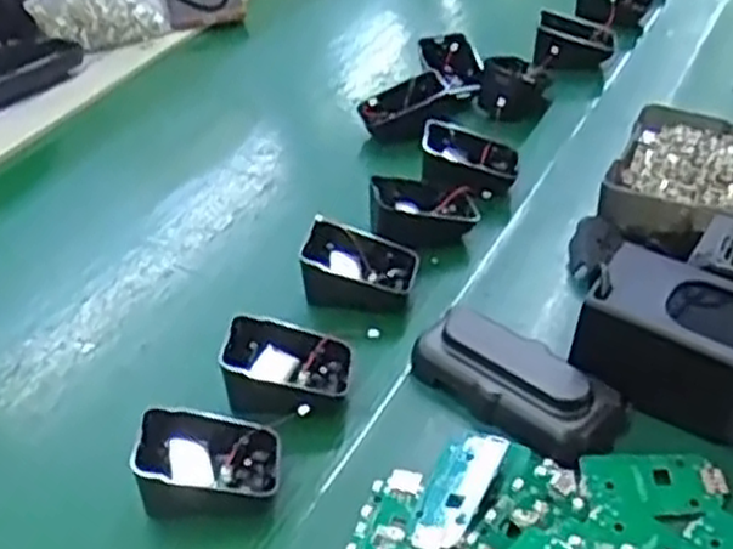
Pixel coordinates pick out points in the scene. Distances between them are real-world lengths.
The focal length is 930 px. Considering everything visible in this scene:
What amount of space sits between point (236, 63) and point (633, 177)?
48.8 centimetres

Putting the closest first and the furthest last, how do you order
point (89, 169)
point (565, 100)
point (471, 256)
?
point (471, 256)
point (565, 100)
point (89, 169)

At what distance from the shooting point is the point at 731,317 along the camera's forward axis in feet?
1.505

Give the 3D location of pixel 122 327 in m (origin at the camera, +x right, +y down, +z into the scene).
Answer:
(-0.150, 0.032, 0.560)

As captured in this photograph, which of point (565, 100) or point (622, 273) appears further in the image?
point (565, 100)

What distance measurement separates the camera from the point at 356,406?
0.514 m

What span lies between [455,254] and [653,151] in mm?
150

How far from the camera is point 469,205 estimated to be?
2.042 feet

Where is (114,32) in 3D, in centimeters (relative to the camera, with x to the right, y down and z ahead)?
(-24.5, -23.6, 87.9)

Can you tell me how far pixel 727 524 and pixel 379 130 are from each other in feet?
1.332

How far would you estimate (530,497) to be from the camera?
0.434 meters

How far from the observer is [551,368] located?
1.542 ft

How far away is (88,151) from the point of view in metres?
0.840

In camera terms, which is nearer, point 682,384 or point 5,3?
point 682,384

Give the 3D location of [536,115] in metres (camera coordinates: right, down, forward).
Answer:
(0.137, -0.129, 0.758)

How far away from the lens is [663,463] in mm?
453

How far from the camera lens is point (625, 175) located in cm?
60.2

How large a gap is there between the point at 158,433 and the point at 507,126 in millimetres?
403

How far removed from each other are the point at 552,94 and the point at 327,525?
0.459 m

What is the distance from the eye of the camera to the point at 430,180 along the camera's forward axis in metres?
0.637

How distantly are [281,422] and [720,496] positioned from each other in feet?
0.697

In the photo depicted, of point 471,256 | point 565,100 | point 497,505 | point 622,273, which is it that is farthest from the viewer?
point 565,100

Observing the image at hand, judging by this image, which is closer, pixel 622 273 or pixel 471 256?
pixel 622 273
